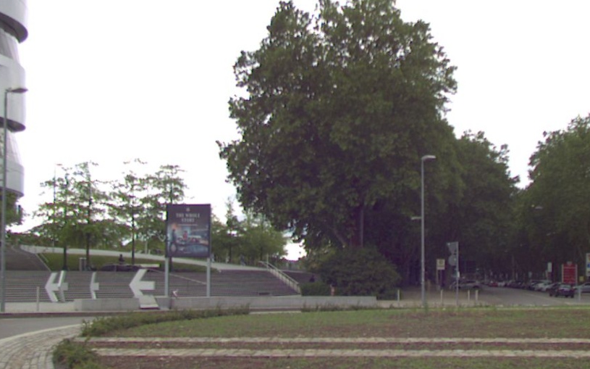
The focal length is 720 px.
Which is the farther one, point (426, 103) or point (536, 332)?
point (426, 103)

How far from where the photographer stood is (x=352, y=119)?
2112 inches

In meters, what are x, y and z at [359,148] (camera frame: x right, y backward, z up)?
(4.41, -49.53, 2.39)

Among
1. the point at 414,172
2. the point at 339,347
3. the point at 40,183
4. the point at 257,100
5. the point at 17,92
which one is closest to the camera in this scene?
the point at 339,347

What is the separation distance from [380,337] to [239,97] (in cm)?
4593

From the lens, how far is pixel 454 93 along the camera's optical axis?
5182 centimetres

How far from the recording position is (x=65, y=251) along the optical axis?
221 ft

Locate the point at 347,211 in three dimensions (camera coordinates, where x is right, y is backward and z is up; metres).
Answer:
(3.93, -53.41, -1.95)

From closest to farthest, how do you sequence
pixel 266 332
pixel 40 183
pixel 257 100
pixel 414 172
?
1. pixel 266 332
2. pixel 414 172
3. pixel 257 100
4. pixel 40 183

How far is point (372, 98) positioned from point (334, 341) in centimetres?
3881

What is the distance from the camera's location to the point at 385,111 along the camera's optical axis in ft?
161

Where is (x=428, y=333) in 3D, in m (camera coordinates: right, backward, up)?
(2.26, -12.09, -2.46)

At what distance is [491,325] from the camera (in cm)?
1349

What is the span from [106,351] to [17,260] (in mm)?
70389

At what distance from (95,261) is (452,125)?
42951 millimetres

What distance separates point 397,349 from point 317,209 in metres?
40.2

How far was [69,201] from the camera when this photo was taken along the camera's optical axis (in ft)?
207

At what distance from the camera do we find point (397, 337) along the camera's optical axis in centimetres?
1147

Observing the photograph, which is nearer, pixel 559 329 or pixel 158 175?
pixel 559 329

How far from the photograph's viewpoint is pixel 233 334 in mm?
12692

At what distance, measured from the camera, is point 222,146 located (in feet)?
186

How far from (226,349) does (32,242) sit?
65810 mm

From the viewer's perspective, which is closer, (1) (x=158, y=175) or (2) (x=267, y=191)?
(2) (x=267, y=191)
